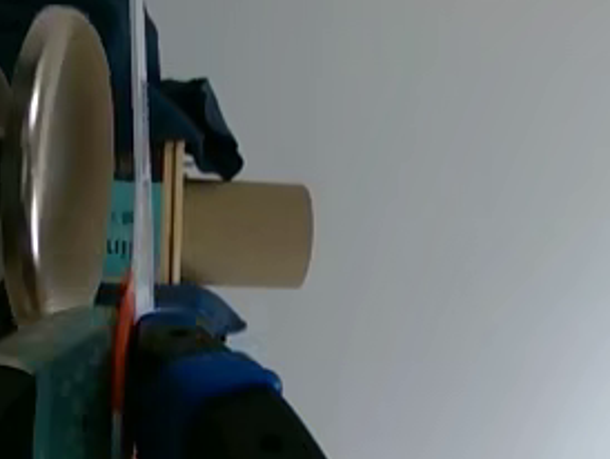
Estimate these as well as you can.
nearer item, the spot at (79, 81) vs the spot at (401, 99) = the spot at (79, 81)
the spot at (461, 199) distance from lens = 1.15 m
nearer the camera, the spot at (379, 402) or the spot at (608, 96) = the spot at (608, 96)
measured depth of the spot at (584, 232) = 1.18 m
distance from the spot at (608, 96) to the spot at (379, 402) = 0.60 m
